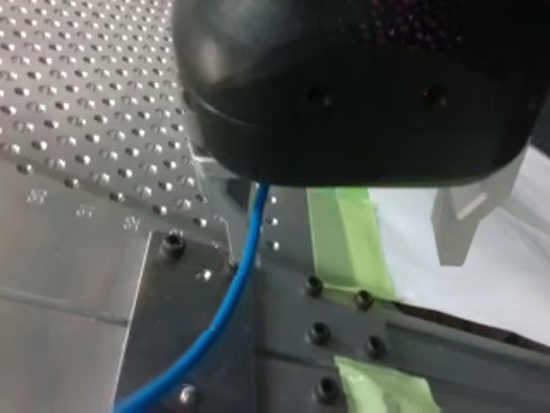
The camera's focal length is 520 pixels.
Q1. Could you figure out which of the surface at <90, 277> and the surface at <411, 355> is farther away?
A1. surface at <411, 355>

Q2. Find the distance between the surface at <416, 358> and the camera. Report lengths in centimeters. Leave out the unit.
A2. 26.7

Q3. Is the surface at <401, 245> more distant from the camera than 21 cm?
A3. Yes.

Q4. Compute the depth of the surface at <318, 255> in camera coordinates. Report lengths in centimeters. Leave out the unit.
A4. 28.5

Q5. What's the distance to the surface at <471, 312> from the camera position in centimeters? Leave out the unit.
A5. 31.0

